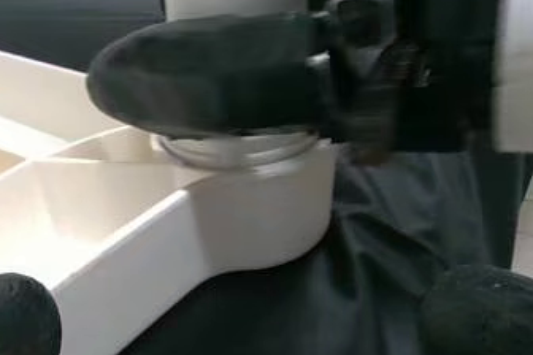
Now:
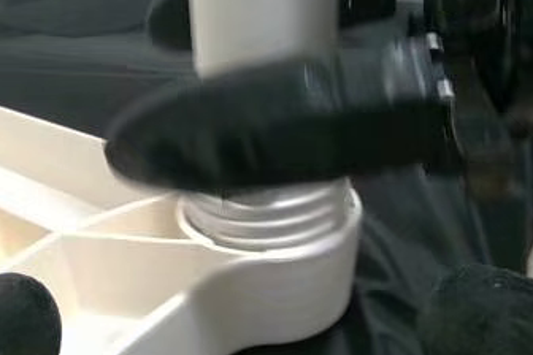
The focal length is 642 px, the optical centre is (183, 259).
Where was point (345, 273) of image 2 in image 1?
[324, 193]
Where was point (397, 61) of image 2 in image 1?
moved
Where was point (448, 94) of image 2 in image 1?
moved
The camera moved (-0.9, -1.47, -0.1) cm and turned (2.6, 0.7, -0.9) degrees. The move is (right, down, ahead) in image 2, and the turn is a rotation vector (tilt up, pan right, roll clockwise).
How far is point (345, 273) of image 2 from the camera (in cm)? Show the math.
Same point in image 1: (324, 193)
Lens distortion: small
With the camera's turn undone = (324, 193) rotated by (-2.6, -0.7, 0.9) degrees = (316, 225)
Parallax in y = 225 − 273 = -48 px
Pixels from centre = 225 − 259 = -34 px
Depth = (focal length × move down − pixels from centre × move ahead) / parallax = (642 × (-1.47) − (-34) × (-0.1)) / (-48) = (-943.74 − 3.4) / (-48) = -947.14 / (-48) = 19.7 cm
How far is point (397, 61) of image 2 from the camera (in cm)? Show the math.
Same point in image 1: it moved, so can't triangulate
Estimated depth ≈ 12.6 cm
